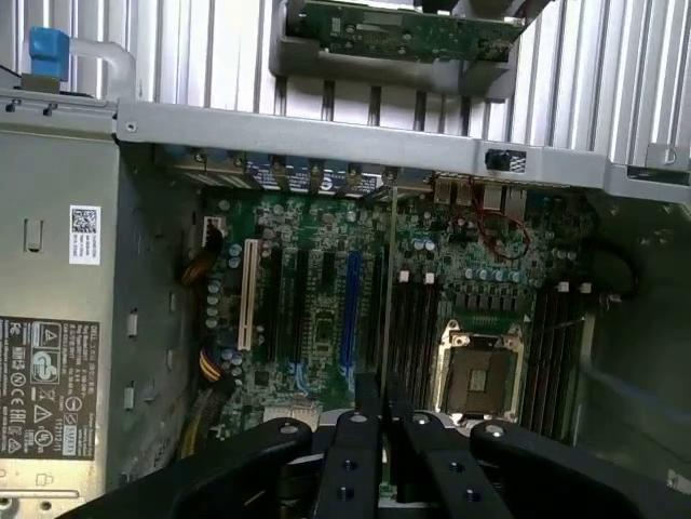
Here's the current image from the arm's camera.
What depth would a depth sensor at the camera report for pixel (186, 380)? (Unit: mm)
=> 333
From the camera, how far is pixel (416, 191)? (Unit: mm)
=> 250
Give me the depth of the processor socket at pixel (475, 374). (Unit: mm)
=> 368
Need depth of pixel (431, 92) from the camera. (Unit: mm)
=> 363
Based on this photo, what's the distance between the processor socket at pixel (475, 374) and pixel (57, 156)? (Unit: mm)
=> 334
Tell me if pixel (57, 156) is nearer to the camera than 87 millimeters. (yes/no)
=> no
